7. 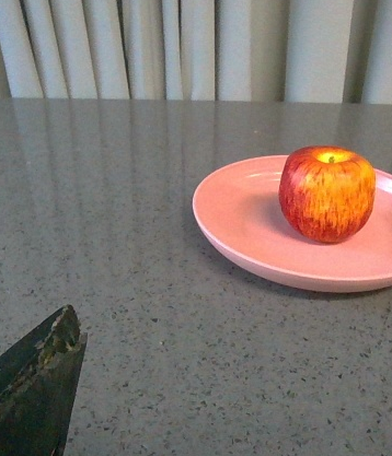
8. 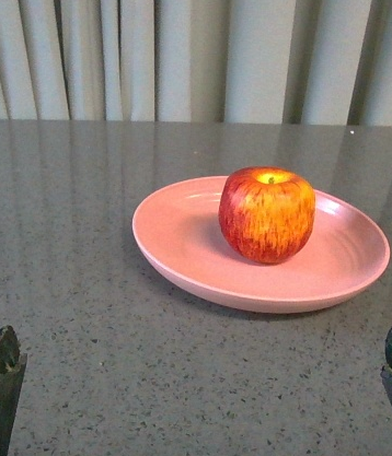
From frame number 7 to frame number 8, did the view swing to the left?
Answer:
no
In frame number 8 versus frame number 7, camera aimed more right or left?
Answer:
right
